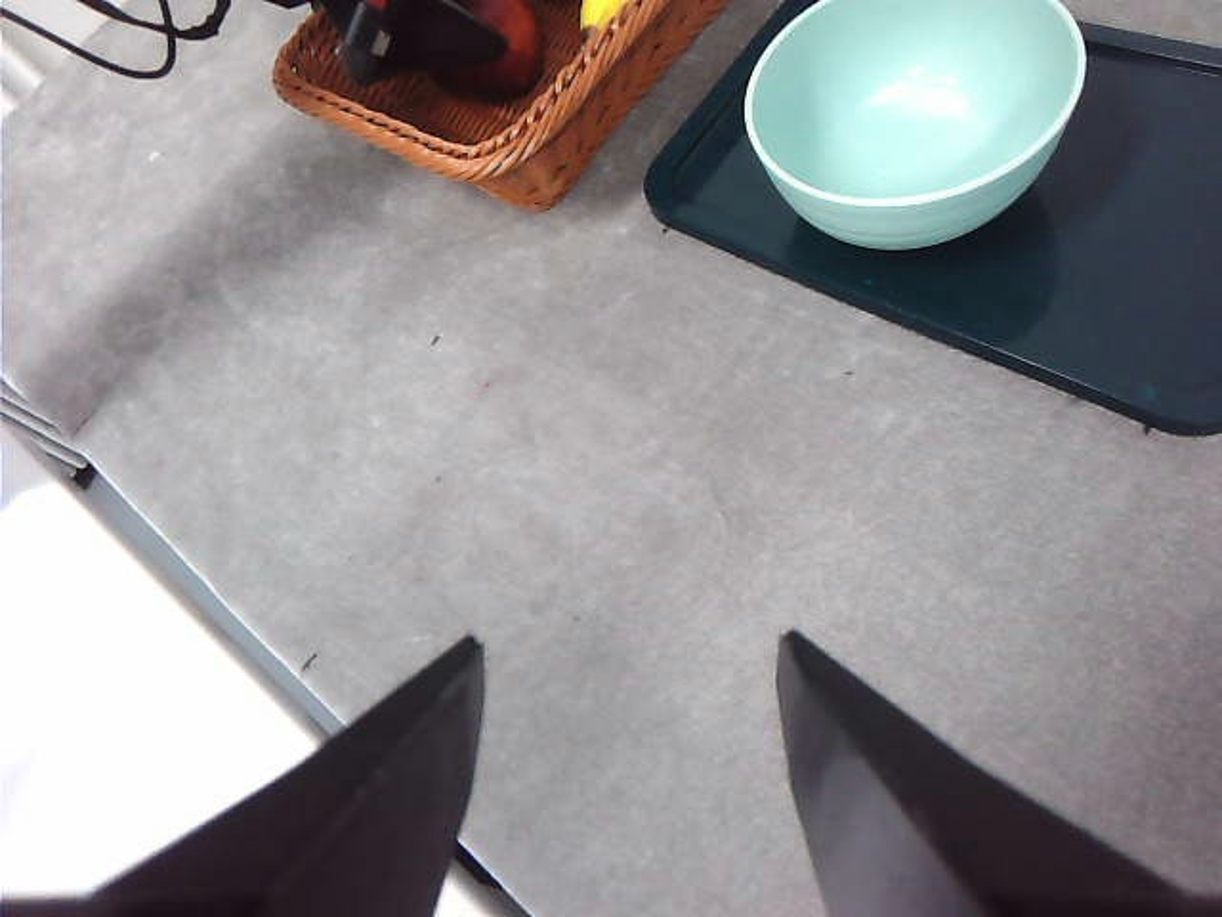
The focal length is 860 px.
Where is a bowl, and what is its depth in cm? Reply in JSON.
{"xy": [905, 115], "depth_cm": 37.2}
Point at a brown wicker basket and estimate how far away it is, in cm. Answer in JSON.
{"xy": [527, 148], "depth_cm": 37.0}
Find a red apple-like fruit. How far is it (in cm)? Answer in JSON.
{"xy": [506, 77], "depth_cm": 44.5}
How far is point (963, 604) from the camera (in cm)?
28.8
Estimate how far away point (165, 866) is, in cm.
7.1
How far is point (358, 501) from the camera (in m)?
0.388
